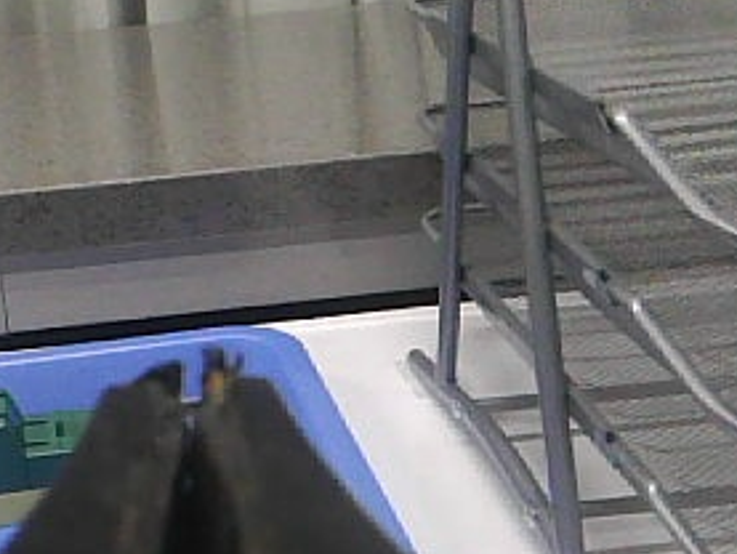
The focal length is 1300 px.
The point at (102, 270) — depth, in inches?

around 29.3 inches

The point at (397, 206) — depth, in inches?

around 29.9 inches

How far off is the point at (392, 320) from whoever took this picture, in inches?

around 30.2 inches

